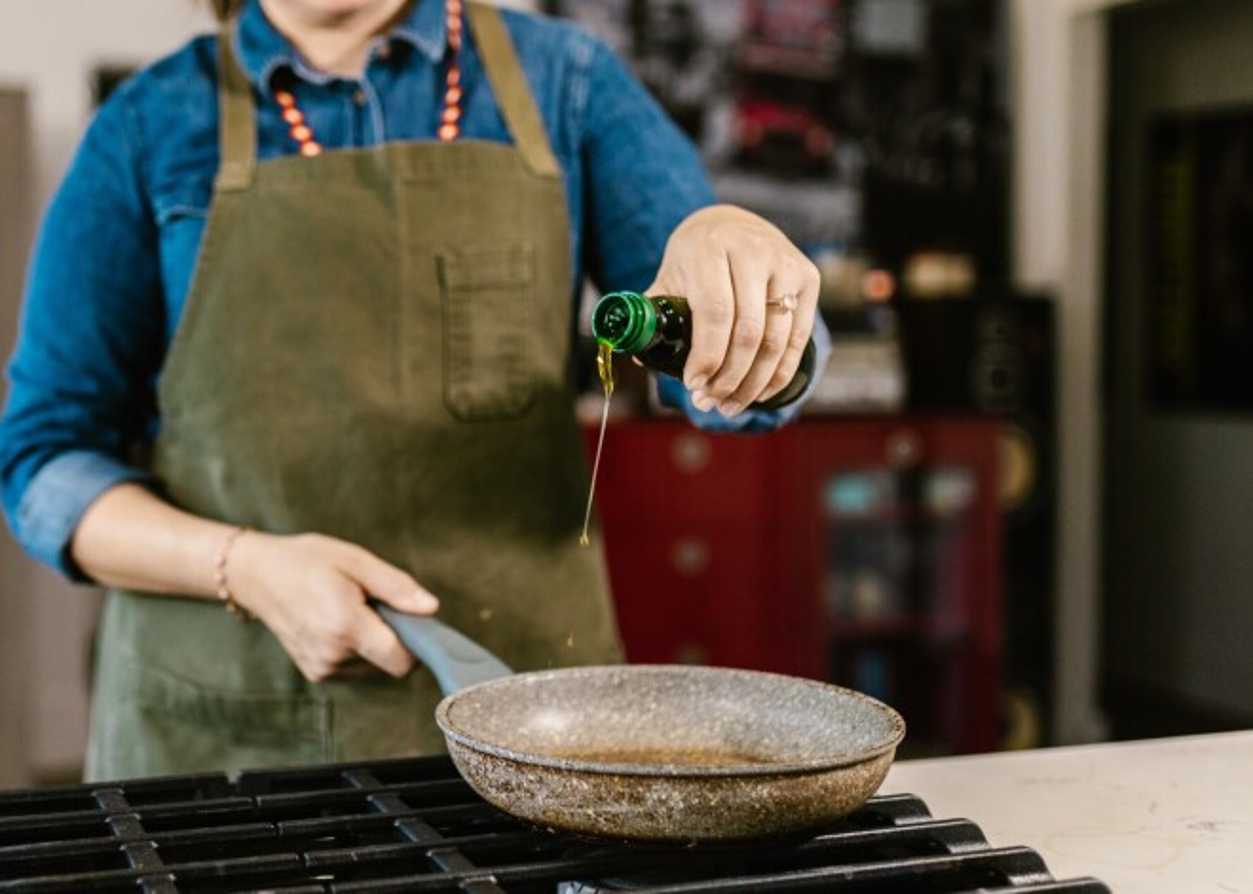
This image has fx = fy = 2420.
Measured in 3D, the distance from the green glass bottle at x=671, y=338 to the frying pan at x=654, y=743 is 0.8 ft.
From the red cabinet at x=817, y=558 to the spot at pixel x=602, y=4 it is 3.4 ft.
The red cabinet has a depth from the camera of 13.2 ft.
Of the speaker on shelf at x=1024, y=409 and the spot at pixel x=177, y=147, the more remote from the camera is the speaker on shelf at x=1024, y=409.
By my estimate, the green glass bottle is 4.8 ft from the camera.
The depth at the spot at pixel x=2, y=270 is 11.6 ft.
Between the spot at pixel x=287, y=253 and the frying pan at x=654, y=743, the lens is nearest to the frying pan at x=654, y=743.
